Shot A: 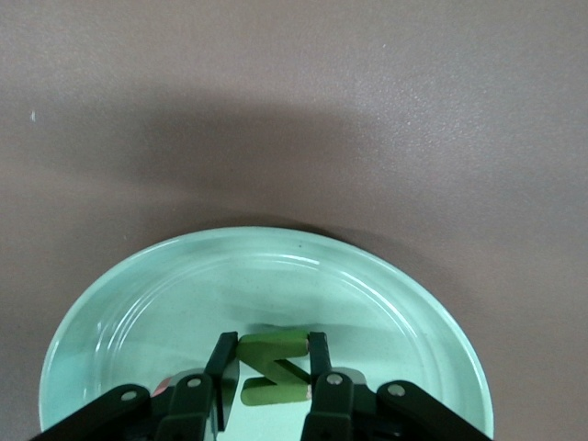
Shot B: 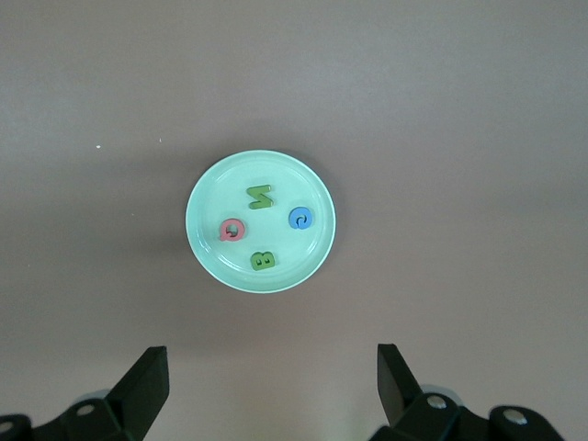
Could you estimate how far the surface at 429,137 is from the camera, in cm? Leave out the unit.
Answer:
46.9
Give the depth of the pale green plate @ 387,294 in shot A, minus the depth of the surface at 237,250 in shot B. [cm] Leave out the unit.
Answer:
-34.8
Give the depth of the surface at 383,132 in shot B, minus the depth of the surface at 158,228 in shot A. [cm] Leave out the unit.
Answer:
30.7
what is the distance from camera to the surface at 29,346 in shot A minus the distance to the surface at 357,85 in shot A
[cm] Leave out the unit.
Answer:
3.7
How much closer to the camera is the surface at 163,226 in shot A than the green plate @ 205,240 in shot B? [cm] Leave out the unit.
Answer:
32.8
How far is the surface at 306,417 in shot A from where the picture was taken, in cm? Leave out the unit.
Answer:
9.2
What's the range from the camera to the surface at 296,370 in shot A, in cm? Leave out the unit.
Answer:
15.0
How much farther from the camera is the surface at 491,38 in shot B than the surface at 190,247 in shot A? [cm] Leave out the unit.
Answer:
29.7
